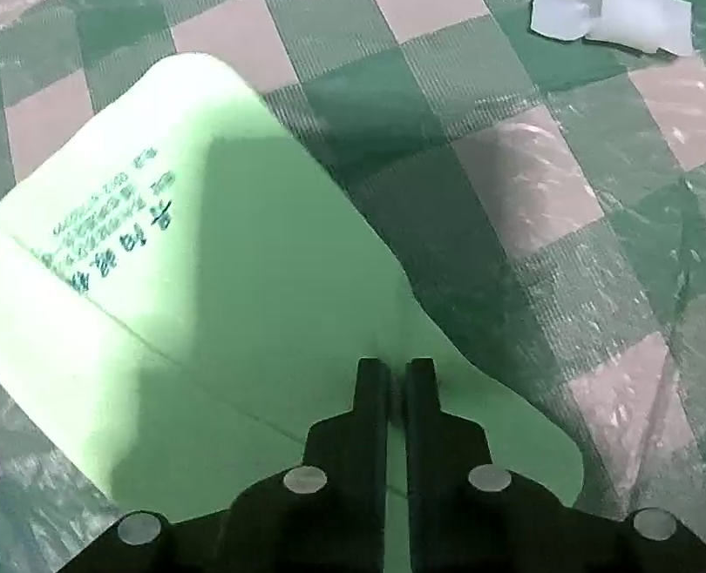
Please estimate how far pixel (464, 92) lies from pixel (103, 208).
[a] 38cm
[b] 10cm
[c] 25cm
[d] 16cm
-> [b]
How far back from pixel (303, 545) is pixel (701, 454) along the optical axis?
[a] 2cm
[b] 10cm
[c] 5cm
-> [c]
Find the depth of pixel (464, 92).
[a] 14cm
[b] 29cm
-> [a]
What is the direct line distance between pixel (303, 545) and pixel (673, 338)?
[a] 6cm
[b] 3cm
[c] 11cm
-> [c]
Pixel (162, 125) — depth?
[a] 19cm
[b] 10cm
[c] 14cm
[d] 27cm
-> [c]
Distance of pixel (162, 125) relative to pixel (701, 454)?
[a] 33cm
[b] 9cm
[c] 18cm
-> [c]
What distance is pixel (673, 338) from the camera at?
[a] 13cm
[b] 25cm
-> [a]
